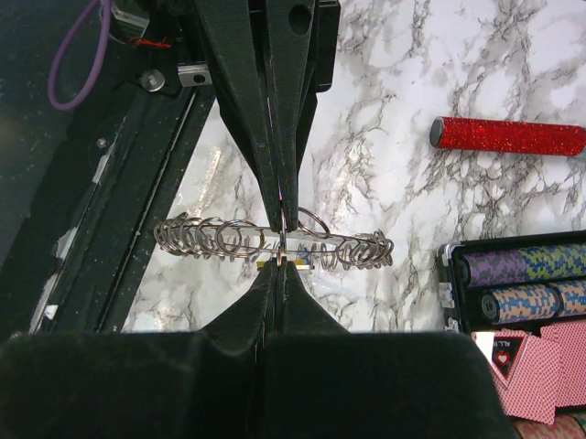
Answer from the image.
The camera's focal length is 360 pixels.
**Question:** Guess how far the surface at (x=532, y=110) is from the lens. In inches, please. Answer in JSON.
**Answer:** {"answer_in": 19.2}

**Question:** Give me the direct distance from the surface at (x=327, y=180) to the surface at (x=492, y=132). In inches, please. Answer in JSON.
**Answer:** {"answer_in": 8.3}

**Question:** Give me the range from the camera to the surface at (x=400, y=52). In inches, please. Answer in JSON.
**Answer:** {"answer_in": 19.2}

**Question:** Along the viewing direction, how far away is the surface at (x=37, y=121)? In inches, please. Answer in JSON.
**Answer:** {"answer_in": 17.2}

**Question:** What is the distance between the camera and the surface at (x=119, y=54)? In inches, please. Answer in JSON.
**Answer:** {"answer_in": 18.0}

